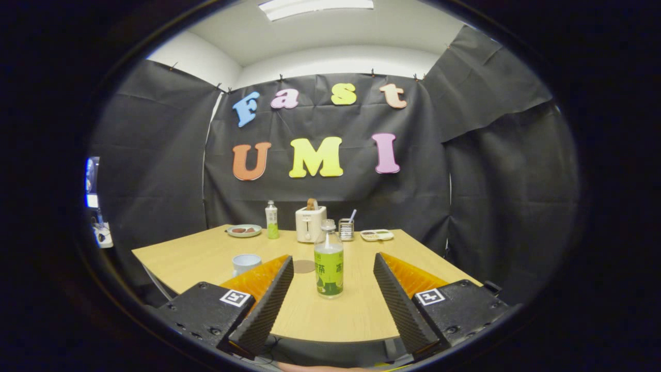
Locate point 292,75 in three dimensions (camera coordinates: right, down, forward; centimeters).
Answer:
(-37.5, -115.4, 108.4)

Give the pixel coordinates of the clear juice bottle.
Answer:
(329, 261)

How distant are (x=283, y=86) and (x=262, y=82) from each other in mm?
280

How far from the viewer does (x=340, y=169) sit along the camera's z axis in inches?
40.15

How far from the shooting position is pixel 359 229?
992mm

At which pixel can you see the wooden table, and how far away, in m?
[206, 256], 0.421 m

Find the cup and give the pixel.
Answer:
(246,263)

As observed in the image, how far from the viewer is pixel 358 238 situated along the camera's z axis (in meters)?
0.753

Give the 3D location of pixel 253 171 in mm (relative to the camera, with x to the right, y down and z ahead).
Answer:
(-556, -138, 1030)

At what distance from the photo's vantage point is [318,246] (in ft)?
0.982

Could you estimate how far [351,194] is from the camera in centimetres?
100.1

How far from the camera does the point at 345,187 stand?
1.006 meters

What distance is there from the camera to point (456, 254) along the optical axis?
783 millimetres

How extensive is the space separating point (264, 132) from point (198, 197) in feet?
2.472

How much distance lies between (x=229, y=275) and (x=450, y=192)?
1250 millimetres

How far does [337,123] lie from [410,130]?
50.1 centimetres

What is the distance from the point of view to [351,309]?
0.806 ft
